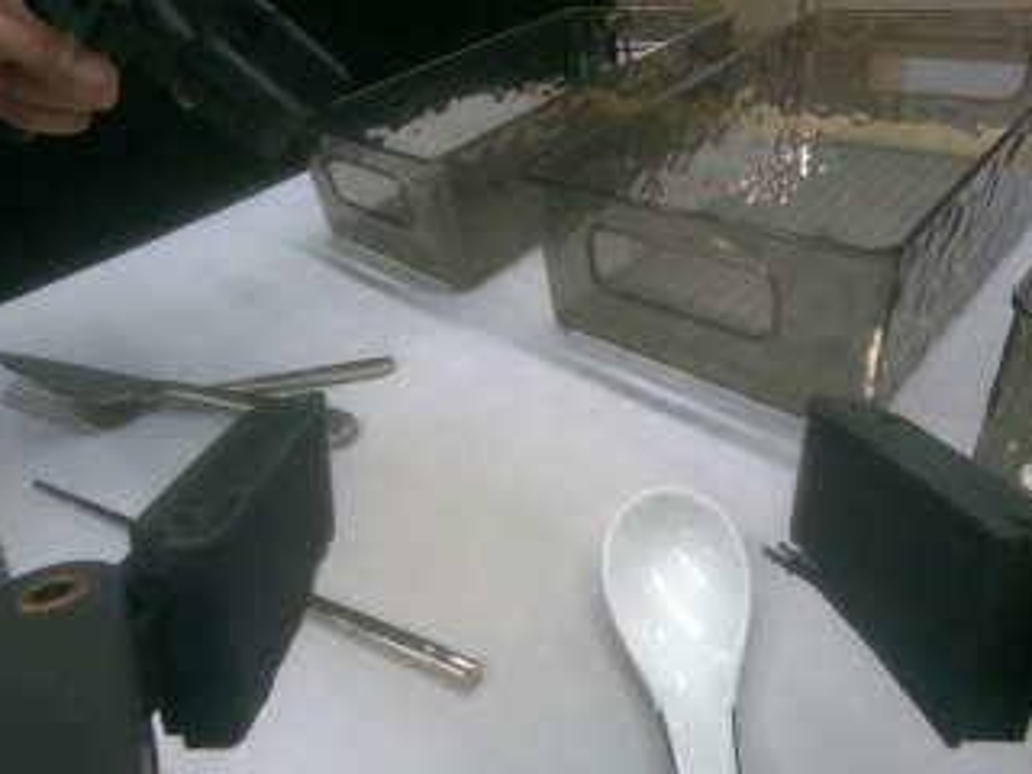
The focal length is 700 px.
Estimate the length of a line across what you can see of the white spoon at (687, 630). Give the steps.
True size ≈ 3.5 cm
Edge pixels: (617, 630), (746, 630)
Apparent size = 746 − 617 = 129 px
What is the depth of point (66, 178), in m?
0.993
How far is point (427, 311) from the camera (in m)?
0.376
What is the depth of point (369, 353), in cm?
35.5
